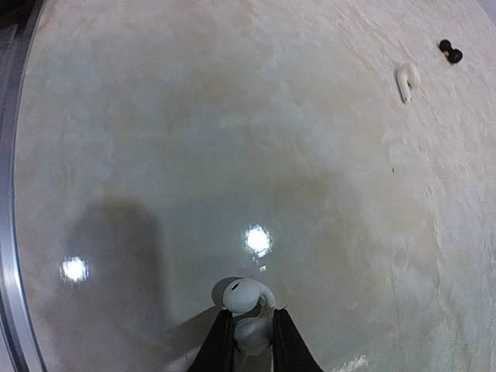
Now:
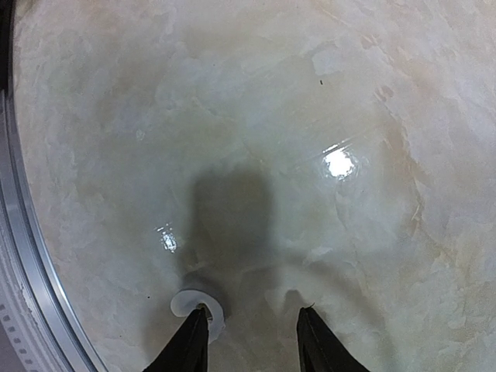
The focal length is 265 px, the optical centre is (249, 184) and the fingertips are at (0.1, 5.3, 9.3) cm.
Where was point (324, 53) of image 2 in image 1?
[396, 147]
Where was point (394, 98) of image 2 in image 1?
[432, 195]
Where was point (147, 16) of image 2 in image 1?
[249, 38]
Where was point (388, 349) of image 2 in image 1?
out of view
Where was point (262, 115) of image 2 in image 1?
[350, 184]
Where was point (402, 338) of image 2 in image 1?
out of view
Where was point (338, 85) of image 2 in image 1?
[403, 176]
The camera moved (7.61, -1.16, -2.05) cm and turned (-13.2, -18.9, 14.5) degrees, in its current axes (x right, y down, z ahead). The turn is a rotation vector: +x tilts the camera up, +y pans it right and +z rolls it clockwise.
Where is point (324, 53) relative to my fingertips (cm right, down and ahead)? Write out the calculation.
In image 1: (396, 147)
Lens distortion: too large to triangulate
Estimated depth ≈ 11.3 cm
Right of the camera ≈ 3.6 cm
Down from the camera ≈ -6.3 cm
From the fingertips = (right, down, depth) − fingertips = (3.6, -6.3, 11.3) − (0.1, 5.3, 9.3) = (3.5, -11.6, 2.0) cm
Would closing now pinch that exact spot? no
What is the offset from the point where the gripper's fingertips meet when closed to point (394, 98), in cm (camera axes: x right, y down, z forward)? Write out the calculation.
In image 1: (432, 195)
Lens distortion: too large to triangulate
Estimated depth ≈ 10.8 cm
Right of the camera ≈ 6.9 cm
Down from the camera ≈ -4.1 cm
From the fingertips = (right, down, depth) − fingertips = (6.9, -4.1, 10.8) − (0.1, 5.3, 9.3) = (6.8, -9.4, 1.5) cm
Would closing now pinch that exact spot? no
